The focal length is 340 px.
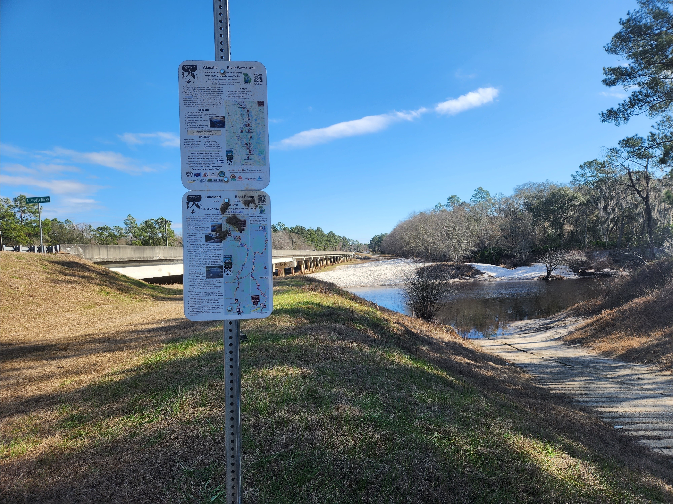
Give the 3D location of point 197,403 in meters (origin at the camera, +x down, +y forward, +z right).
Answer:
(1.74, 3.87, -1.61)

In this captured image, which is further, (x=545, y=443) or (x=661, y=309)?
(x=661, y=309)

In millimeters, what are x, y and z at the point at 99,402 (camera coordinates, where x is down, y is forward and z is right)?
(1882, 4184, -2951)

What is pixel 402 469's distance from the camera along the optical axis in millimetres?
2873

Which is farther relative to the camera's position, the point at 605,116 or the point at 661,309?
the point at 605,116

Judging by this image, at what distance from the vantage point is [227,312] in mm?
2086

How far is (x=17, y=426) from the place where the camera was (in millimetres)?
3744

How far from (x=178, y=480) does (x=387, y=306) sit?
77.3ft

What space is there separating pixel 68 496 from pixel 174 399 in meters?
1.44

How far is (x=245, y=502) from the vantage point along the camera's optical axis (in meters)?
2.51

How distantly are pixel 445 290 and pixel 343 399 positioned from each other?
17.6 m

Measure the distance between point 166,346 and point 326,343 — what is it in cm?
333

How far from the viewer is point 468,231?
5928 centimetres

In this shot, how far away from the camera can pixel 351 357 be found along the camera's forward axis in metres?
6.10

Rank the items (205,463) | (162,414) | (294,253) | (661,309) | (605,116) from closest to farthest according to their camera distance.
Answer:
(205,463), (162,414), (661,309), (605,116), (294,253)

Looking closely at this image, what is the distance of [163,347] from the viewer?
693 cm

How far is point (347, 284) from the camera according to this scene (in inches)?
1679

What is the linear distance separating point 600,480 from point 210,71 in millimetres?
5172

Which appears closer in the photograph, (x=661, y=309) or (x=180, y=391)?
(x=180, y=391)

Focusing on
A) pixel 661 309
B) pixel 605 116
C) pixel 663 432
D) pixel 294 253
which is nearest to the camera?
pixel 663 432

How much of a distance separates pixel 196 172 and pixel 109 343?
28.4 feet

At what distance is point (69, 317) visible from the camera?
499 inches

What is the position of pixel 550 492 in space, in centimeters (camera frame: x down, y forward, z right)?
(213, 297, 189)
